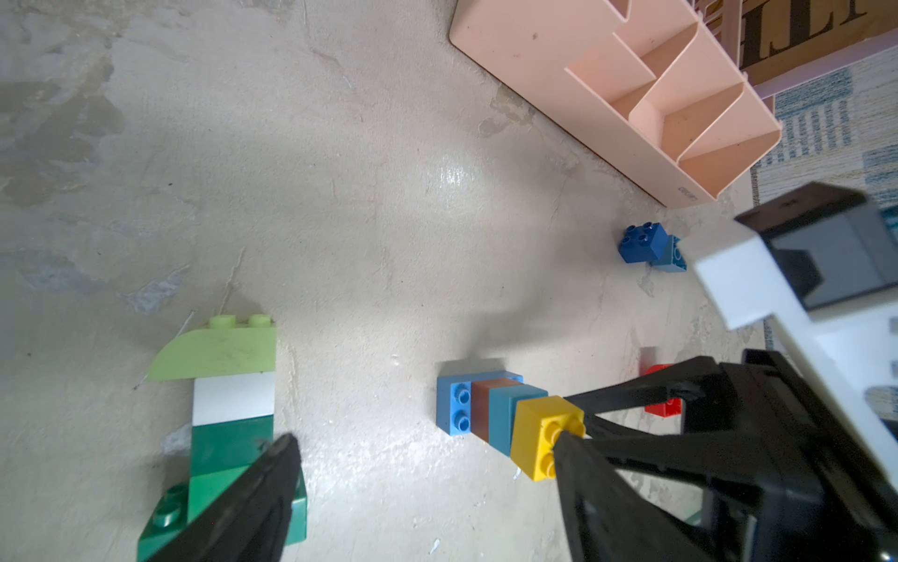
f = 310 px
Determine whether the pink desk organiser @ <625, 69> or the yellow brick @ <547, 416> is closer to the gripper's fingertip. Answer in JSON.
=> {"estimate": "yellow brick"}
Relative to the gripper, is the blue brick @ <643, 242> on the left? Answer in JSON.
=> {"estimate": false}
How far does the blue brick @ <643, 242> lie from the point of view of this shot? [millimetres] Answer in JSON.
=> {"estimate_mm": 306}
